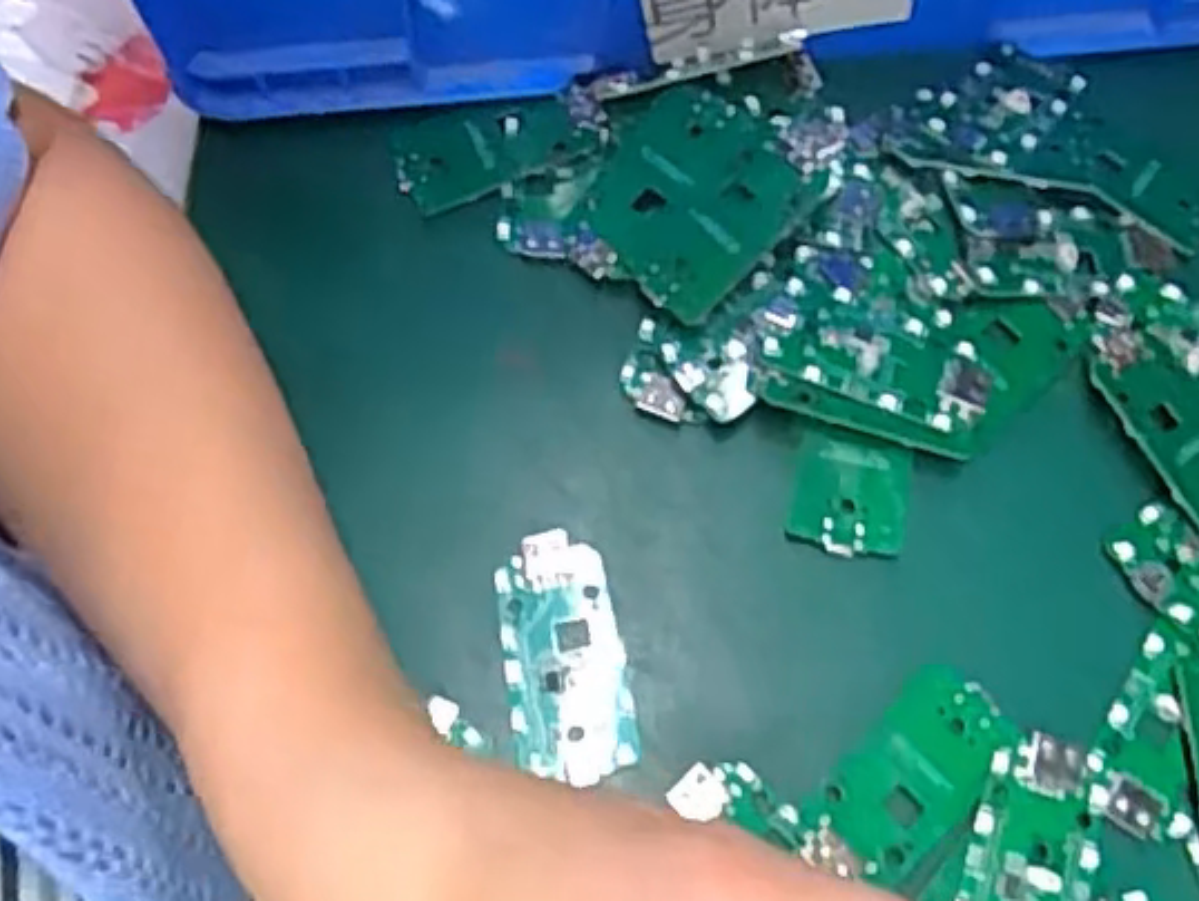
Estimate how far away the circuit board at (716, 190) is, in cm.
37.3
